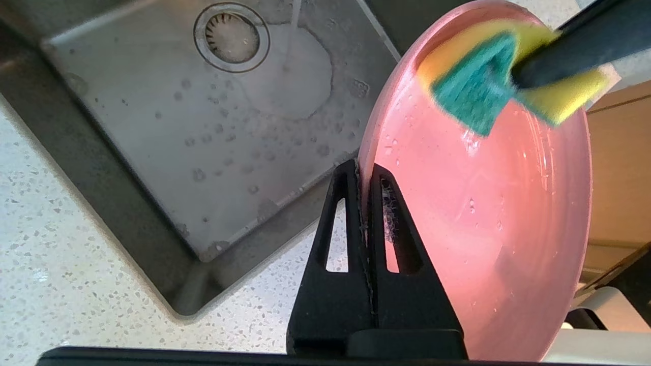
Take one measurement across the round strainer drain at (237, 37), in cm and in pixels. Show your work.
Physical span ≈ 11.3 cm
Edges: (194, 37), (269, 37)
Apparent span = 269 - 194 = 75 px
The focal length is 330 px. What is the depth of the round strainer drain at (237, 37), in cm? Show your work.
Distance from the camera = focal length · physical span / apparent span = 330 · 11.3 / 75 = 49.7 cm
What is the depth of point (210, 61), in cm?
49.8
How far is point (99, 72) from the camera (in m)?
0.449
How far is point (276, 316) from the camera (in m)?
0.301
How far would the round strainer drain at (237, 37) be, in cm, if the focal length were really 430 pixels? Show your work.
Distance from the camera = focal length · physical span / apparent span = 430 · 11.3 / 75 = 64.8 cm
